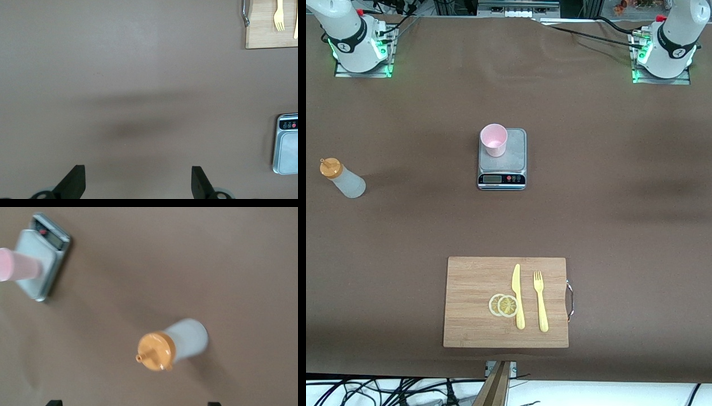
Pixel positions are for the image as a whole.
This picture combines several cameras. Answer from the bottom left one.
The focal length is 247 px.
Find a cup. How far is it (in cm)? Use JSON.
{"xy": [11, 264], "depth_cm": 55.3}
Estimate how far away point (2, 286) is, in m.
0.78
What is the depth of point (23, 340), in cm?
74.4
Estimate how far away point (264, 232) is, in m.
0.41
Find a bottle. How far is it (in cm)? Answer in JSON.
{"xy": [174, 345], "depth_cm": 35.9}
